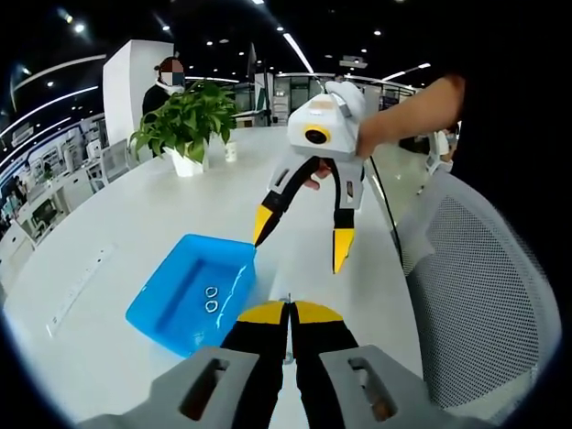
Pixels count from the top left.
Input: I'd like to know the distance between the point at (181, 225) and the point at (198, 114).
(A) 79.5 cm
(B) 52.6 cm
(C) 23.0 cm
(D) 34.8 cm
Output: D
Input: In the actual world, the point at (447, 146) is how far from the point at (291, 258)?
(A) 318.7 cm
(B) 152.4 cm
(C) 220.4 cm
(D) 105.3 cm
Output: C
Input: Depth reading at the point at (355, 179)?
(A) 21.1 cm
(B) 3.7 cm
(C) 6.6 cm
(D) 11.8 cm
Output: A
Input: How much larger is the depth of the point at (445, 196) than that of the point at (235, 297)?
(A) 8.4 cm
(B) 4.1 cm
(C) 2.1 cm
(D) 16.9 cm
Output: B
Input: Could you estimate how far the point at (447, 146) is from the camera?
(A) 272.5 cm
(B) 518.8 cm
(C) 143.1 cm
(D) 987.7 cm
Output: C
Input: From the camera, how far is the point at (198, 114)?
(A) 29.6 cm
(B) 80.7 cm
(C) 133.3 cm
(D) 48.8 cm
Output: D
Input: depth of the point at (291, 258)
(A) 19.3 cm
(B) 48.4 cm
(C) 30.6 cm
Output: C
